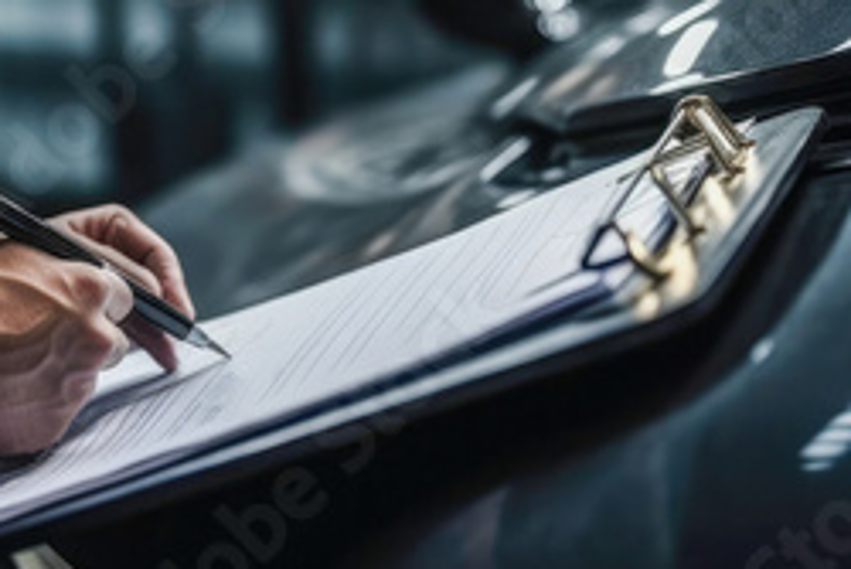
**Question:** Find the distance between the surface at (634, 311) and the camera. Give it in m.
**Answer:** about 0.814 meters

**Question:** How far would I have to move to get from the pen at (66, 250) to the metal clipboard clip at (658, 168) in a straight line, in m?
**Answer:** about 0.282 meters

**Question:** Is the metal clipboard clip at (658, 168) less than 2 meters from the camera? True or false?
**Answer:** true

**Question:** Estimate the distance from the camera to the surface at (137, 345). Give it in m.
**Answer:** about 1.087 meters

